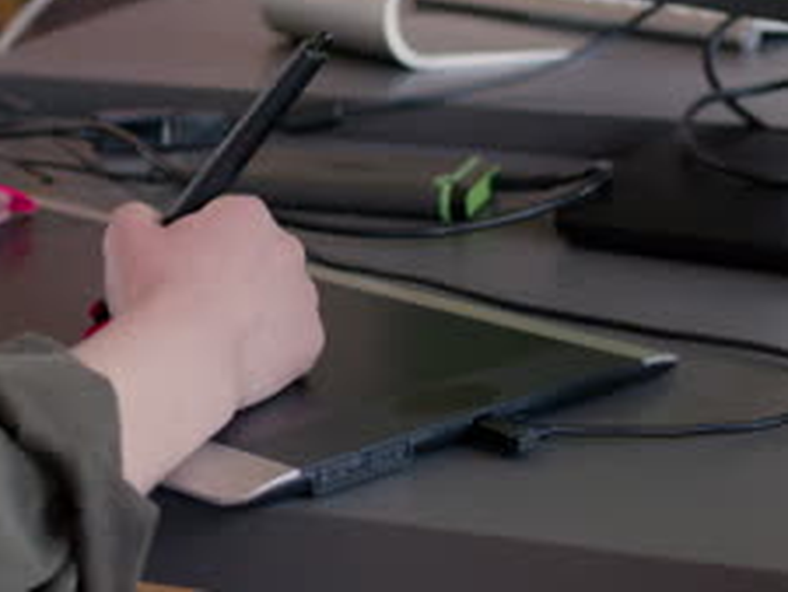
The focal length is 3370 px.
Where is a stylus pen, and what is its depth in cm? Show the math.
Position in the image: (243, 141)
Endpoints: (89, 334), (327, 33)
Span in the image = sqrt((327 - 89)**2 + (334 - 33)**2) = 384 px
True span ~ 15.5 cm
Distance = focal length * true span / span in the image = 3370 * 15.5 / 384 = 136.0 cm
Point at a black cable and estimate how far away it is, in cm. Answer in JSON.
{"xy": [632, 327], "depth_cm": 136.0}
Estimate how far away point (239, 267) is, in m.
1.270
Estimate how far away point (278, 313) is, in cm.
125.7
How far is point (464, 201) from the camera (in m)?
1.525
